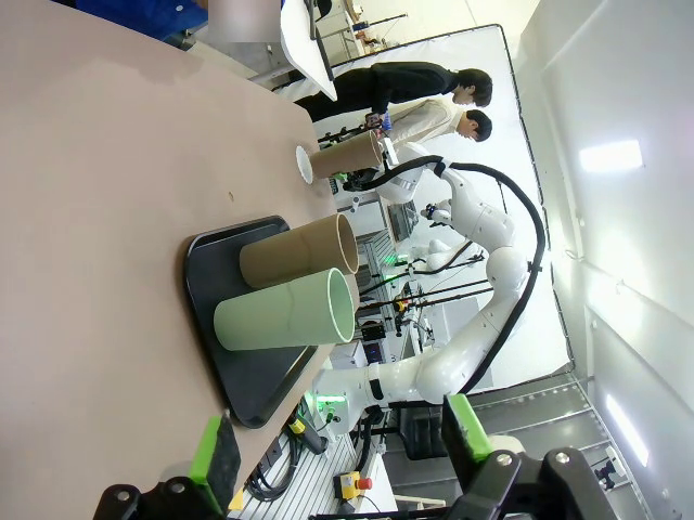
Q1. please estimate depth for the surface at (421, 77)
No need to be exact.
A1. Around 2.0 m.

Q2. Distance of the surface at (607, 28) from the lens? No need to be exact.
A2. Around 2.2 m.

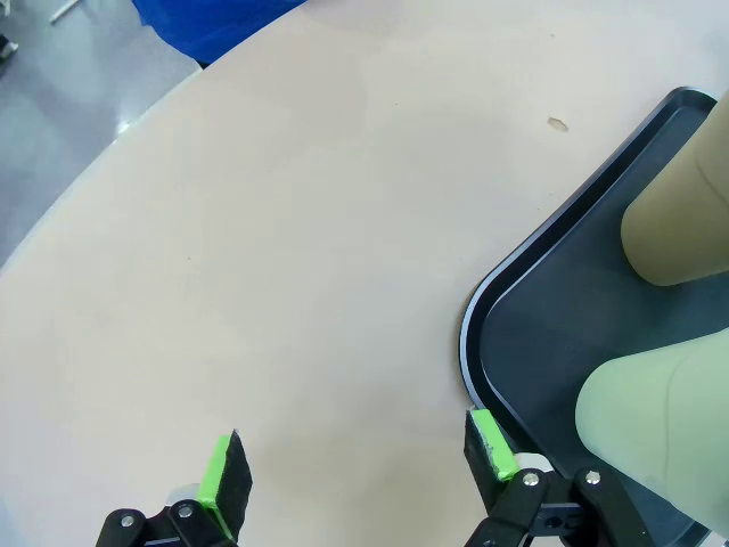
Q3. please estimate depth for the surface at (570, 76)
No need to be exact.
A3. Around 0.3 m.

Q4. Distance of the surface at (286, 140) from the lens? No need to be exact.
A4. Around 0.3 m.

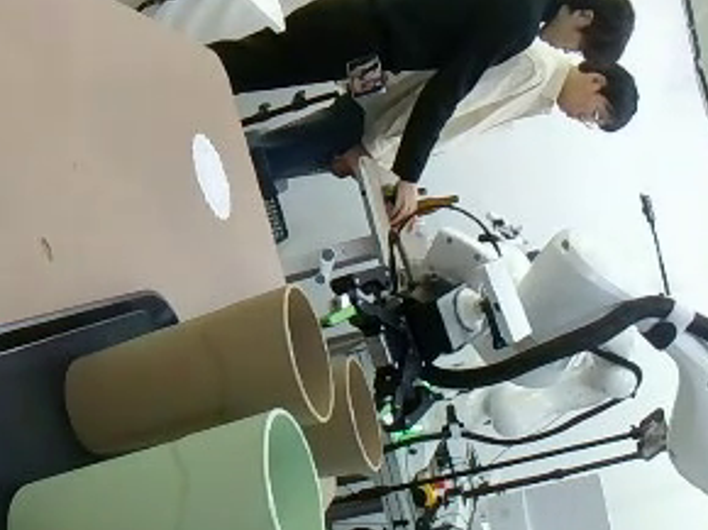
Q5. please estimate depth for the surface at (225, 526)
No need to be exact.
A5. Around 0.4 m.

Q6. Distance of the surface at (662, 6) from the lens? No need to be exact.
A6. Around 3.2 m.

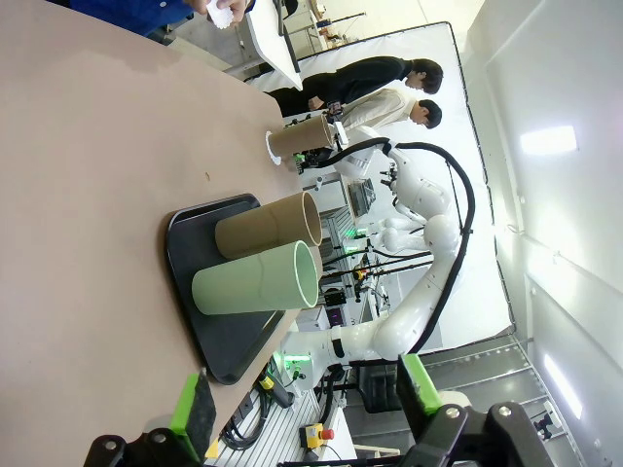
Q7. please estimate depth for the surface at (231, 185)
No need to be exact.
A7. Around 0.7 m.

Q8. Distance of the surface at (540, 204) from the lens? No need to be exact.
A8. Around 3.3 m.

